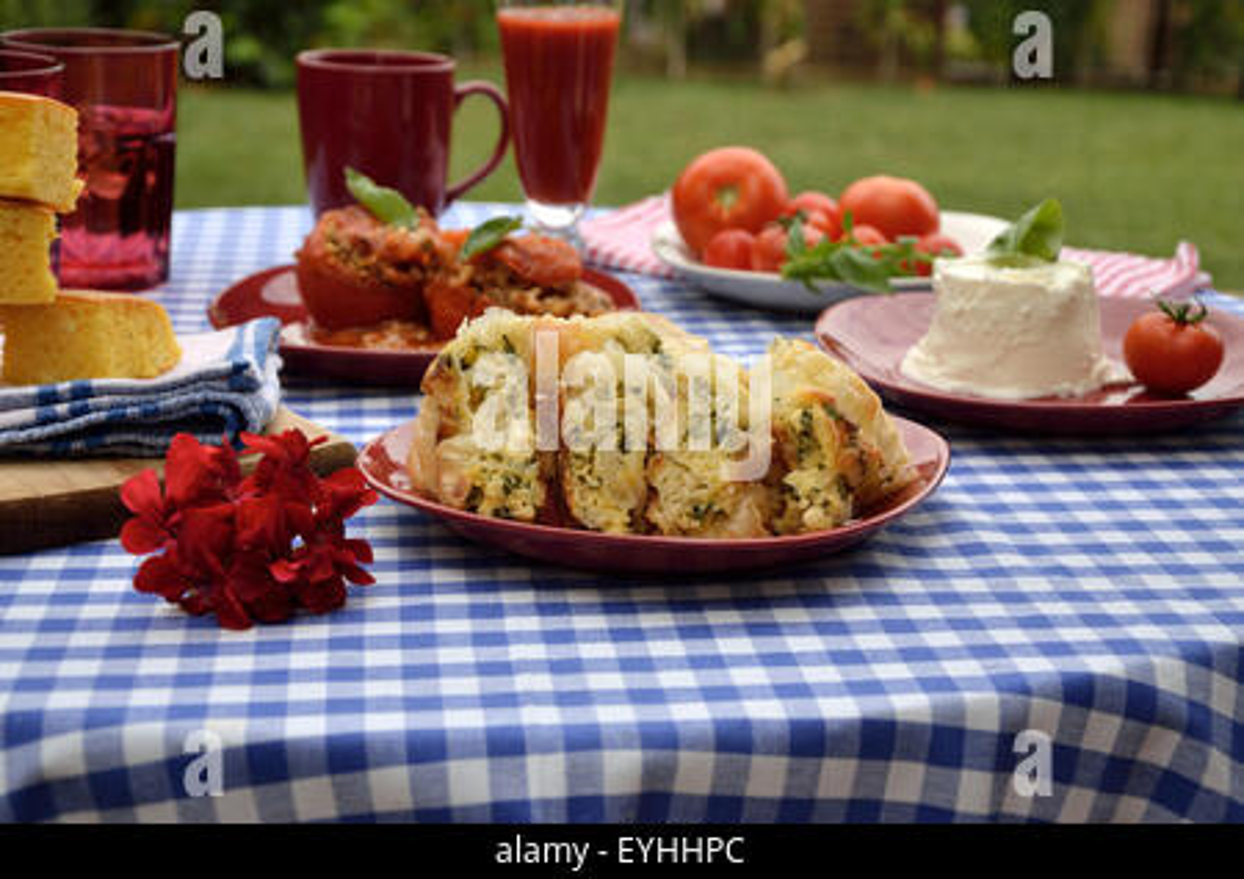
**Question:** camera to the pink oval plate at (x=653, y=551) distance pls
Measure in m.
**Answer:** 0.9 metres.

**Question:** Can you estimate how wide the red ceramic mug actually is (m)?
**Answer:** 0.1 metres.

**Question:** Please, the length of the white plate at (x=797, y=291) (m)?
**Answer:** 0.2 metres.

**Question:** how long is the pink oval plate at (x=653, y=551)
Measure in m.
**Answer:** 0.2 metres.

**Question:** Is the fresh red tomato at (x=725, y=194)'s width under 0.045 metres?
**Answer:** No.

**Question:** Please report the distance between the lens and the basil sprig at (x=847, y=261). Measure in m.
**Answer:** 1.2 metres.

